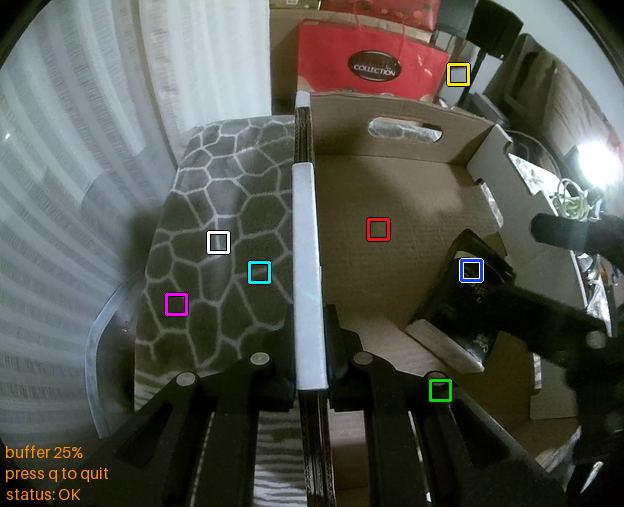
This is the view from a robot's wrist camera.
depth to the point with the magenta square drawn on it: 5.3 in
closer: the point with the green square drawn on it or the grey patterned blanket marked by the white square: The point with the green square drawn on it
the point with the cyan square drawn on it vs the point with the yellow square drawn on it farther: The point with the yellow square drawn on it
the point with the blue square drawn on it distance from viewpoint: 4.6 in
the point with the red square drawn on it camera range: 6.2 in
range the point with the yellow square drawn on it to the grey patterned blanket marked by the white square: 45.1 in
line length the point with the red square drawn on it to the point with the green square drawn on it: 4.6 in
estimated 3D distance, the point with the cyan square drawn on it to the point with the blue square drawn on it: 5.0 in
